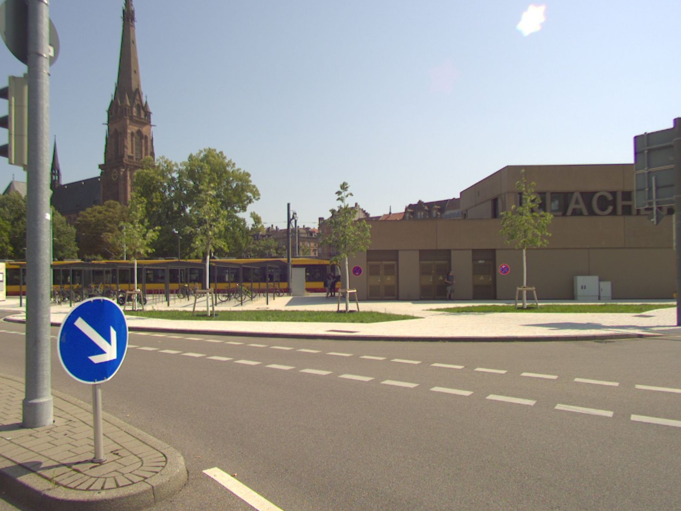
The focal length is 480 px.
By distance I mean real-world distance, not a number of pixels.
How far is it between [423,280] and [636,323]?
13.5 metres

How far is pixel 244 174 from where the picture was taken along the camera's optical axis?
7451cm

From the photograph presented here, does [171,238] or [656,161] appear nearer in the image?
[656,161]

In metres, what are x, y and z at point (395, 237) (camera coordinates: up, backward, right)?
(1.02, -28.24, 3.06)

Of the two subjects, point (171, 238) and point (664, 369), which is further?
point (171, 238)

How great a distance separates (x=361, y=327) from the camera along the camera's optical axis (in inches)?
574

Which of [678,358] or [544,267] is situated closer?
[678,358]

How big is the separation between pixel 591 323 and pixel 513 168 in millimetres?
15510

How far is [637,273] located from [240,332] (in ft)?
83.1

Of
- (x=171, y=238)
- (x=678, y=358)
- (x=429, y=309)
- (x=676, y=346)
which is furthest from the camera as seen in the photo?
(x=171, y=238)

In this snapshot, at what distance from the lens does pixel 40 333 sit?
1309cm

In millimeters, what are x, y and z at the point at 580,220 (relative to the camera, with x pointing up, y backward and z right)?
(1920, -28912, 13446)

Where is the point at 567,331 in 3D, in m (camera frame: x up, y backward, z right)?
(-1.89, -12.98, 5.75)

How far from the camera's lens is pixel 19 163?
432 cm

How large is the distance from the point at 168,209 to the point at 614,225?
5963 centimetres

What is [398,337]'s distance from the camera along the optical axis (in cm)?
1169

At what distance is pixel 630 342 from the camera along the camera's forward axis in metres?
11.6

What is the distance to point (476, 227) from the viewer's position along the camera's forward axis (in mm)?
28558

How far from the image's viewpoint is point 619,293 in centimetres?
2886

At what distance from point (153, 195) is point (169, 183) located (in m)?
6.01

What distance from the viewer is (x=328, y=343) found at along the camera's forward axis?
11.3 meters

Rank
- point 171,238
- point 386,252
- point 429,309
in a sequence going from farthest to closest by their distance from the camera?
1. point 171,238
2. point 386,252
3. point 429,309

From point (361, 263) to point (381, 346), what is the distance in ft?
58.1
